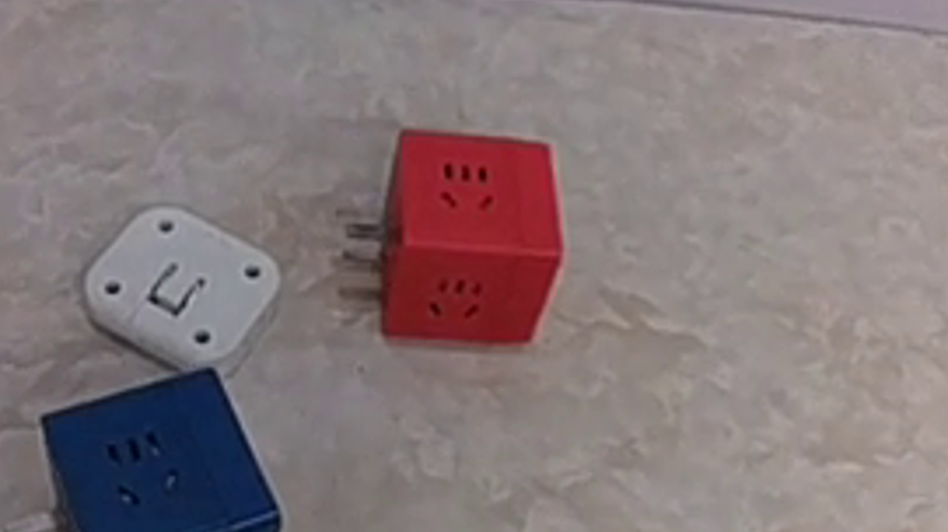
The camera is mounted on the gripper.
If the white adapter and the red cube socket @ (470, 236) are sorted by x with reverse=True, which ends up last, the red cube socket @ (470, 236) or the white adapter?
the white adapter
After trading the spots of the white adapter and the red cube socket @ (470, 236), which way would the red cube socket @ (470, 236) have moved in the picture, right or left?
left
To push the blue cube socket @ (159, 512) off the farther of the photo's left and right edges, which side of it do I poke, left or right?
left
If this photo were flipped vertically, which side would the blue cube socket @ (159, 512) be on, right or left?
left
